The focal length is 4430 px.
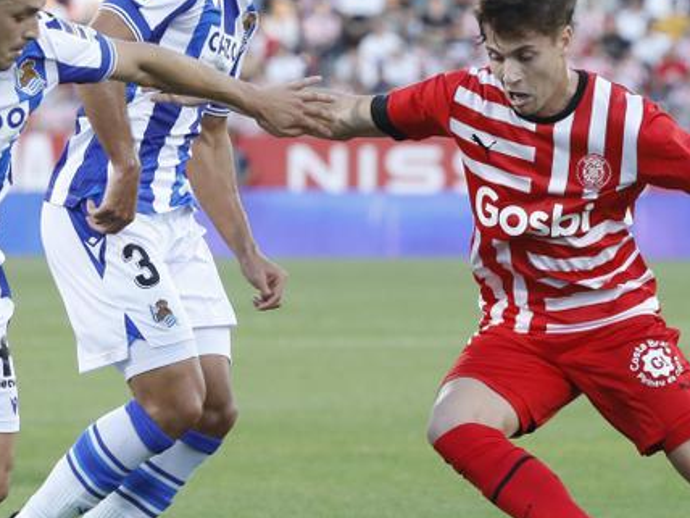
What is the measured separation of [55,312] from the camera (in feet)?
132

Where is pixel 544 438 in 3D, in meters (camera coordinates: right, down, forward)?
(1.07, 0.96, 23.89)

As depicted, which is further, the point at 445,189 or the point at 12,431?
the point at 445,189

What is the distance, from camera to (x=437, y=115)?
13069 mm

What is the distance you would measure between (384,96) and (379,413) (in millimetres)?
12628

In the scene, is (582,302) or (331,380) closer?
(582,302)

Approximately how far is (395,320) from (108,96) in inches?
960

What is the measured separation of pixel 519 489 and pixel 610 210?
4.00ft

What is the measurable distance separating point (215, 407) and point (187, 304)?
43cm

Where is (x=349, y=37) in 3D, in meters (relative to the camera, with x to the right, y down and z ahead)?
(0.06, -3.27, 65.48)

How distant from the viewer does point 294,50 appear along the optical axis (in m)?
64.7

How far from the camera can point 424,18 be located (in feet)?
215

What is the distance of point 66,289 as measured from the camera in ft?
48.0

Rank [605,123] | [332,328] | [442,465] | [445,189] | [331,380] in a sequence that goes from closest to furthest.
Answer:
1. [605,123]
2. [442,465]
3. [331,380]
4. [332,328]
5. [445,189]

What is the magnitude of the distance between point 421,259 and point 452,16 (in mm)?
9734

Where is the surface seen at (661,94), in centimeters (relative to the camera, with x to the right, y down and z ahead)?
(440, -229, 6157)

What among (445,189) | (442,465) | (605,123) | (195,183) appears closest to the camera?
(605,123)

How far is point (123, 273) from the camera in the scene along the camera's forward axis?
14.4 metres

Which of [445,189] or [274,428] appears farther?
[445,189]

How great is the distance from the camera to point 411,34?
6467cm

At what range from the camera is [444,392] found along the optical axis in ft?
42.2

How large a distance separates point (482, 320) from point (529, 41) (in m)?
1.43

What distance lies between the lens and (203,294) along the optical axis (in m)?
14.9
